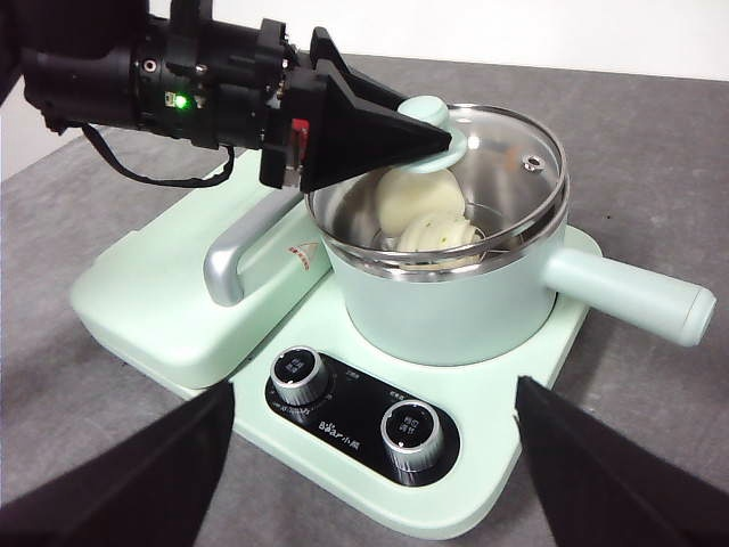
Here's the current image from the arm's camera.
Would shifting the small steamer at (456, 302) to the right be the way to align it with the stationary gripper?
No
Which side of the griddle lid at (171, 296) is the small steamer at (456, 302) on in the image, left or right?
Right
Would the fingertips go beyond being level with the griddle lid at (171, 296) if the gripper moved 10cm the way it points?
No
Can you tell me whether moving the gripper 10cm forward would bring its fingertips beyond the small steamer at (456, 302)?
No
